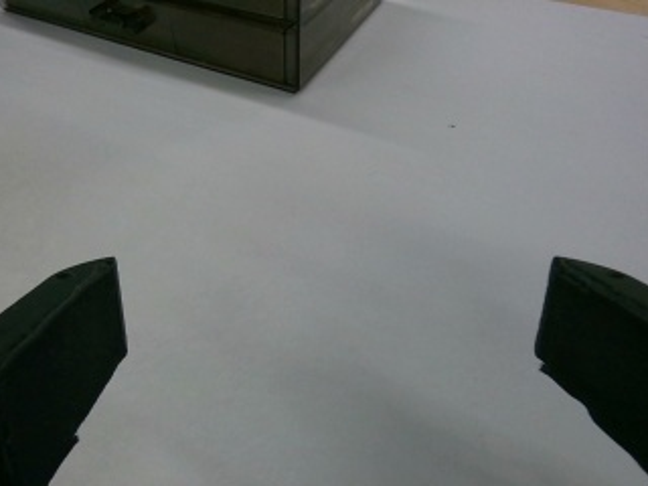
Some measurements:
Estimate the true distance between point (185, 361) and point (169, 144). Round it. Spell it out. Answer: Eleven centimetres.
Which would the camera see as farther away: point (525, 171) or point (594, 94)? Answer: Point (594, 94).
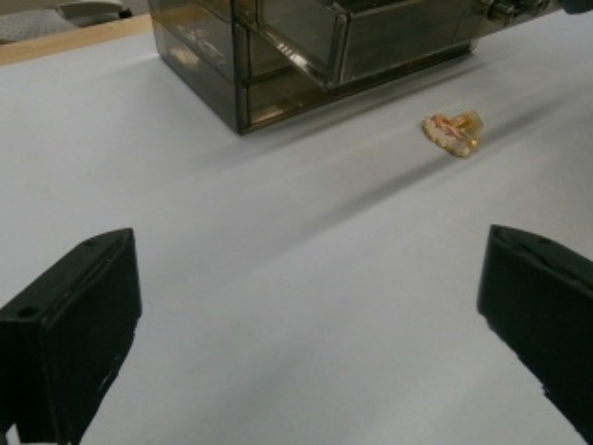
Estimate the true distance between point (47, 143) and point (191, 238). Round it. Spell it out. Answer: Thirteen centimetres.
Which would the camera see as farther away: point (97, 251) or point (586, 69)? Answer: Point (586, 69).
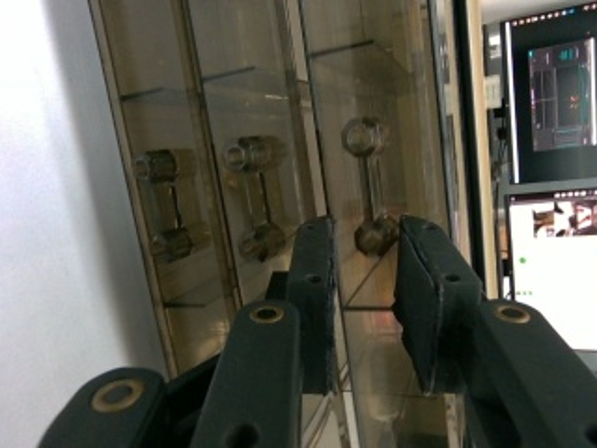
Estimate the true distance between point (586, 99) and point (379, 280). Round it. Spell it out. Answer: One hundred seventy-six centimetres.
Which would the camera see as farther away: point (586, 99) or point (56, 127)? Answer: Point (586, 99).
